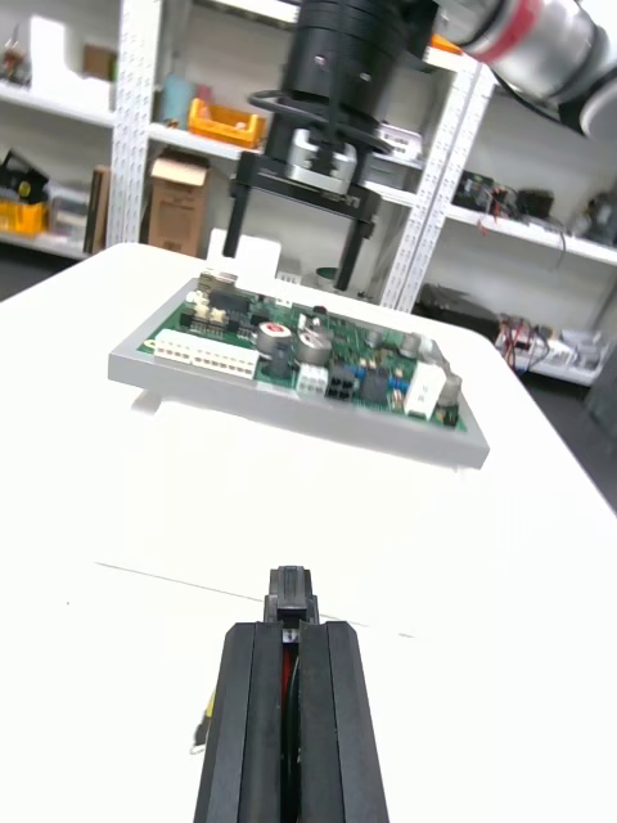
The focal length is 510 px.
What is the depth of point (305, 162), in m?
0.322
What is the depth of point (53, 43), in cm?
215.1
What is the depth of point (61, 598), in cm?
28.7
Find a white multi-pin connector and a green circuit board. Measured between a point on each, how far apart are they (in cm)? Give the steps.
White multi-pin connector: pixel (179, 347), depth: about 26.0 cm
Green circuit board: pixel (350, 343), depth: about 34.8 cm
Gap across the image: about 9.7 cm
Depth gap = 34.8 - 26.0 = 8.8 cm
Straight-line distance = sqrt(gap across the image^2 + depth gap^2) = sqrt(9.7^2 + 8.8^2) = 13.1 cm
